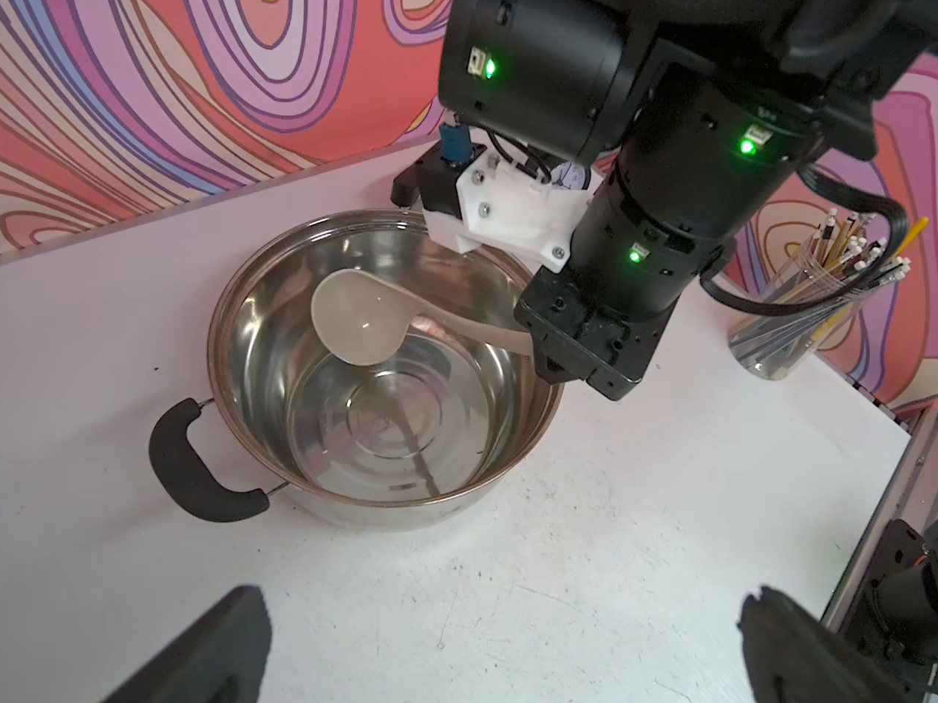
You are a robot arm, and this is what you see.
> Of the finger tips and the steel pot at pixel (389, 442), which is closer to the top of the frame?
the steel pot at pixel (389, 442)
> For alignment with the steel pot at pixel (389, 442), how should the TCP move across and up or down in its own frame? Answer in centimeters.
10.6 left, 19.2 down
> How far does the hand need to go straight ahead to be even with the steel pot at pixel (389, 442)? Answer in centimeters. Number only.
29.6
